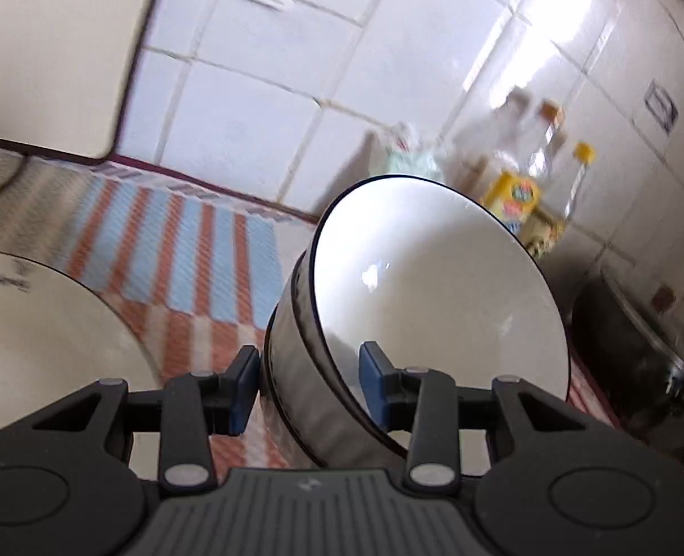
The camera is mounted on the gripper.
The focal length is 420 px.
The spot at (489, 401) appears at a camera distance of 9.3 cm.
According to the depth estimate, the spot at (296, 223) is 45.5 cm from the camera.
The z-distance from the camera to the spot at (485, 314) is 19.6 cm.
